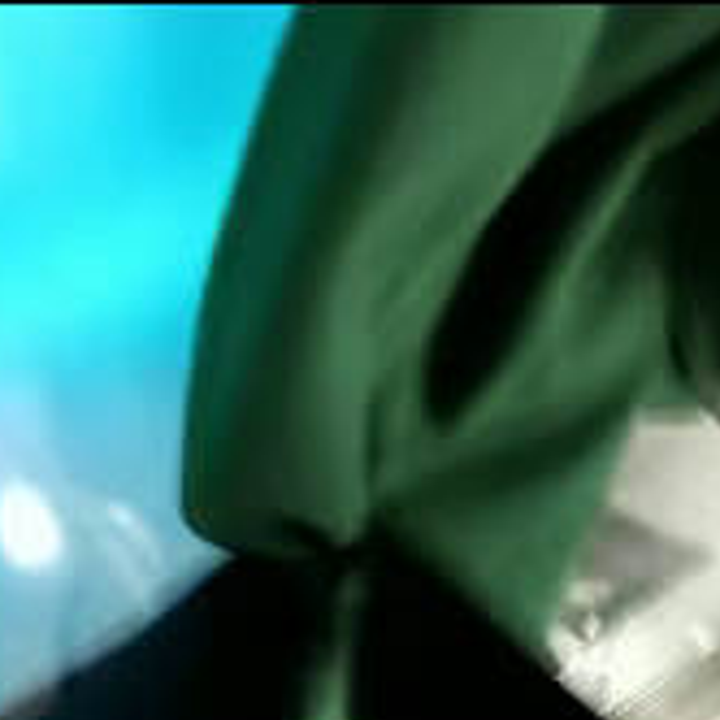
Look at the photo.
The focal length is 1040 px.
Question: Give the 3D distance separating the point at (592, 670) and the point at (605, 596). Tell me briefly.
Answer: 2.8 cm or so.

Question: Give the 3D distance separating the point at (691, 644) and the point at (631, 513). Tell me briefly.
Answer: 8.3 cm or so.

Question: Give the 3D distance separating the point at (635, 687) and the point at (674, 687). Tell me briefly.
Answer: 2.6 cm or so.

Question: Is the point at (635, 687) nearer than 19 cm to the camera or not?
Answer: nope

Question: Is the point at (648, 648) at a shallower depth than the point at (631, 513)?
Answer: nope

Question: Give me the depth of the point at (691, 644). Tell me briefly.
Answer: The camera is 32.7 cm from the point at (691, 644).

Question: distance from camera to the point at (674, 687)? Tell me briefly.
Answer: It's roughly 33.6 cm from the lens.

